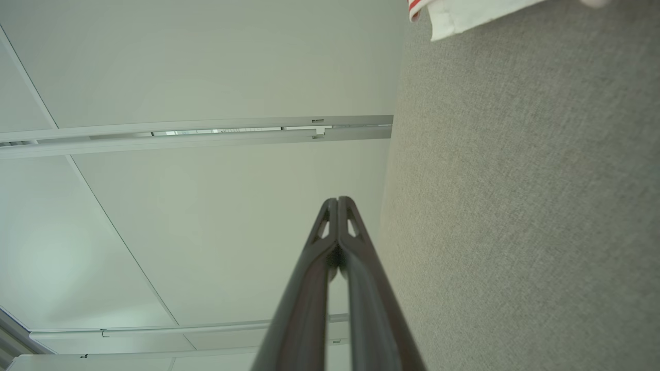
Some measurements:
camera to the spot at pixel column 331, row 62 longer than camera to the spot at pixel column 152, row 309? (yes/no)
no

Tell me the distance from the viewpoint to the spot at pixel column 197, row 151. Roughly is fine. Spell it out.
seventy-two centimetres

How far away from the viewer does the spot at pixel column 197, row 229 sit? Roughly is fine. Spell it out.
eighty-six centimetres

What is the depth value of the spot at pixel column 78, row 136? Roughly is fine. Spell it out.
sixty-six centimetres

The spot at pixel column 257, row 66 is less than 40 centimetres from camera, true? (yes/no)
no

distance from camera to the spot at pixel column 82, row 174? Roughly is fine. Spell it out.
seventy-one centimetres

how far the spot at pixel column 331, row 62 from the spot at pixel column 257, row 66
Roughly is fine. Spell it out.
eighteen centimetres

